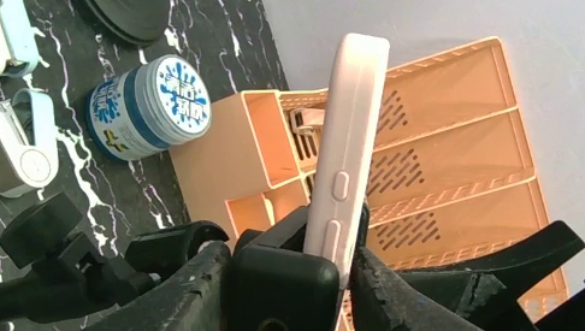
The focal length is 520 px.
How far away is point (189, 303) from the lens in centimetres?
9.8

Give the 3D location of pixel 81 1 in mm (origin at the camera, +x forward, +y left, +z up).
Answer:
(419, 167, 129)

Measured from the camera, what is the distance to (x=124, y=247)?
392 millimetres

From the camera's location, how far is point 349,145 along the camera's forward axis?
120mm

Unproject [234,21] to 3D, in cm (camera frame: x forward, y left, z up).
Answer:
(64.3, 7.1, 17.5)

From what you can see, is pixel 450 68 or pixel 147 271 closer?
pixel 147 271

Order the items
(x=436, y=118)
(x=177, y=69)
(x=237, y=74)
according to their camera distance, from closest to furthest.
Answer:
1. (x=177, y=69)
2. (x=237, y=74)
3. (x=436, y=118)

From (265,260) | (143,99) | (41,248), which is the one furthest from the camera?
(143,99)

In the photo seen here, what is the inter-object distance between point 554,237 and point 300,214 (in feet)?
0.666

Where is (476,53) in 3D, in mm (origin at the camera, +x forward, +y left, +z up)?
(637, -223, 135)

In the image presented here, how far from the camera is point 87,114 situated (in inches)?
15.44

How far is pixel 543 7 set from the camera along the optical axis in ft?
2.022

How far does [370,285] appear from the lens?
0.366ft

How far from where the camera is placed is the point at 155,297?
0.331 feet

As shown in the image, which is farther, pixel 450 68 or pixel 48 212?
pixel 450 68

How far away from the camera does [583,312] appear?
0.909 feet

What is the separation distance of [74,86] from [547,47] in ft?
1.718

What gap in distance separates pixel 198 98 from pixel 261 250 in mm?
302

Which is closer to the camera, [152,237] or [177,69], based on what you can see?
[152,237]

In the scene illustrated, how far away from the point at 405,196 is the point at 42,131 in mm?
489

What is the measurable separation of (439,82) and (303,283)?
0.590 m

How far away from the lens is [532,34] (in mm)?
624

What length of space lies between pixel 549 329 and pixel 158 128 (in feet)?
0.924
